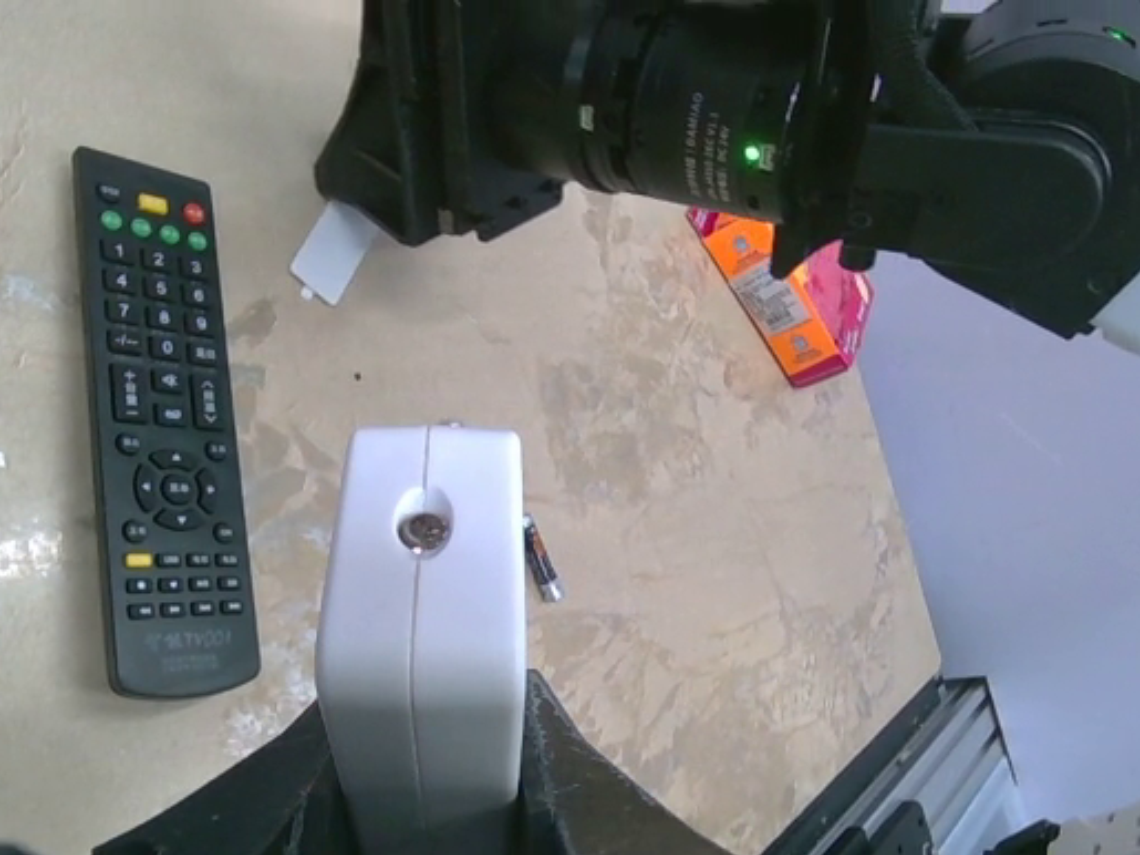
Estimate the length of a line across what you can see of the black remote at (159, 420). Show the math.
Actual size ≈ 4.4 cm
Edges: (94, 426), (231, 415)
Size in the image = sqrt((231 - 94)^2 + (426 - 415)^2) = 137 px
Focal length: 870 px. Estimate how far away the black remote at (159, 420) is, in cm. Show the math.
Depth = focal length * actual size / size in the image = 870 * 4.4 / 137 = 27.9 cm
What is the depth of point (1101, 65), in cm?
18.6
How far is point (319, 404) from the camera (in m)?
0.346
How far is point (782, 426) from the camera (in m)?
0.599
